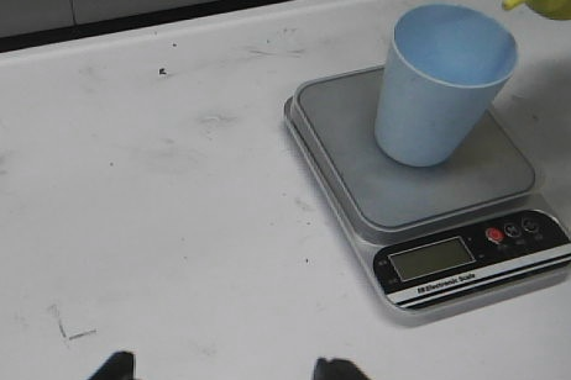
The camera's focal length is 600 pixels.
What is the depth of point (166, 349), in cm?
37.4
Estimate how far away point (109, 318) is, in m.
0.38
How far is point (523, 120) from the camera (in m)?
0.50
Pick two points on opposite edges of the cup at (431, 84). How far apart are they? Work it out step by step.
Actual span ≈ 6.5 cm
Endpoints: (383, 72), (491, 99)
Apparent span = √((491 − 383)² + (99 − 72)²) = 111 px
